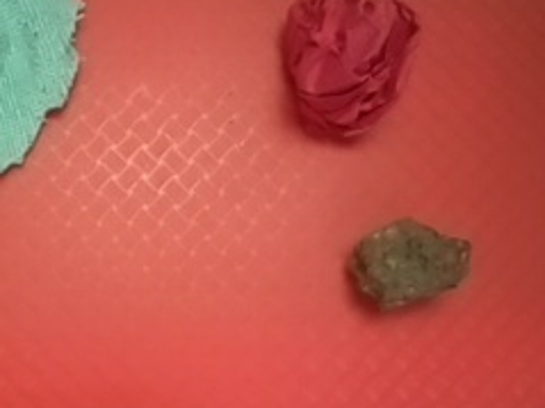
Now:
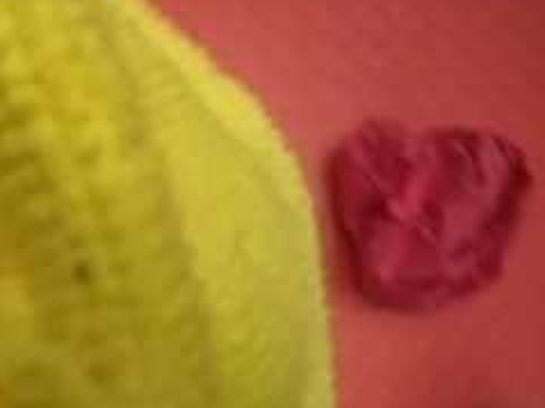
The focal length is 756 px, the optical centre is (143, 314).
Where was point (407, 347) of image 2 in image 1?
[338, 173]
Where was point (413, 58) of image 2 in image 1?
out of view
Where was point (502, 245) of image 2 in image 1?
[397, 72]
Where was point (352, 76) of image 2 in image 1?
out of view
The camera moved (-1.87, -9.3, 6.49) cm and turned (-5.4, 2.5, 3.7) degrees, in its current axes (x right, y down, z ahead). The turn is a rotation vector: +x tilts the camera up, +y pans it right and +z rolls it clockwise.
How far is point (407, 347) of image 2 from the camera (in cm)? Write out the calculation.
Same point in image 1: (338, 173)
Lens distortion: small
Without the rotation = (338, 173) rotated by (5.4, -2.5, -3.7) degrees = (295, 88)
Shift in y = 88 - 347 = -259 px
Pixels from centre = 88 - 314 = -226 px
Depth = (focal length * move down - pixels from centre * move ahead) / shift = (756 * (-9.3) - (-226) * 6.49) / (-259) = (-7030.8 - (-1466.74)) / (-259) = -5564.06 / (-259) = 21.5 cm
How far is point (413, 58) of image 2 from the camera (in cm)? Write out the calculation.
Same point in image 1: out of view, so can't triangulate
Depth ~ 21.0 cm
